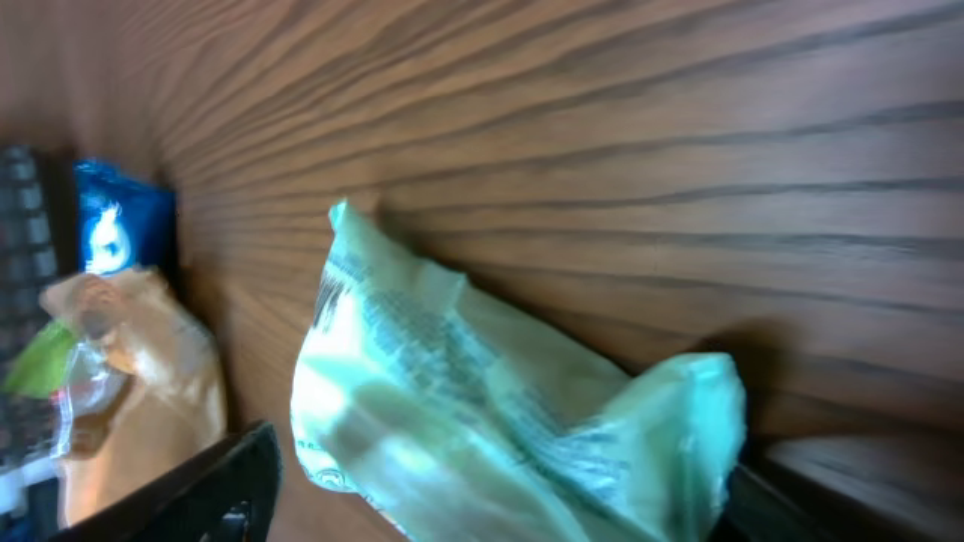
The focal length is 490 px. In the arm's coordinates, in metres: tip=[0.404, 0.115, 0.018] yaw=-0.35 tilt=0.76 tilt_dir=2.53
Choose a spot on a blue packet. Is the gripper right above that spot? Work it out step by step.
Blue packet: at (125, 208)
Going straight down, the gripper lands at: (496, 435)
Offset right in the image ~ -0.307 m
Offset up in the image ~ 0.018 m
Image right, in the arm's axes = (cos(yaw), sin(yaw)) = (cos(-0.35), sin(-0.35)) = (0.939, -0.343)
Image up, in the arm's axes = (-sin(yaw), cos(yaw)) = (0.343, 0.939)
Move = offset right * image right + offset up * image up = -0.307 * (0.939, -0.343) + 0.018 * (0.343, 0.939) = (-0.282, 0.122) m
New position = tip + move = (0.404, 0.115) + (-0.282, 0.122) = (0.122, 0.237) m
Length of the move = sqrt((-0.282)**2 + 0.122**2) = 0.307 m
Lined up (within 0.02 m)? 0.307 >= 0.02, so no
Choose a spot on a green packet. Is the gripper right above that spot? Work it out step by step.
Green packet: at (35, 377)
Going straight down, the gripper lands at: (496, 435)
Offset right in the image ~ -0.430 m
Offset up in the image ~ -0.120 m (measured in the arm's xy plane; from this camera angle, the point appears above the landing spot)
Image right, in the arm's axes = (cos(yaw), sin(yaw)) = (cos(-0.35), sin(-0.35)) = (0.939, -0.343)
Image up, in the arm's axes = (-sin(yaw), cos(yaw)) = (0.343, 0.939)
Move = offset right * image right + offset up * image up = -0.430 * (0.939, -0.343) + (-0.120) * (0.343, 0.939) = (-0.445, 0.035) m
New position = tip + move = (0.404, 0.115) + (-0.445, 0.035) = (-0.041, 0.150) m
Length of the move = sqrt((-0.445)**2 + 0.035**2) = 0.446 m
Lined up (within 0.02 m)? 0.446 >= 0.02, so no
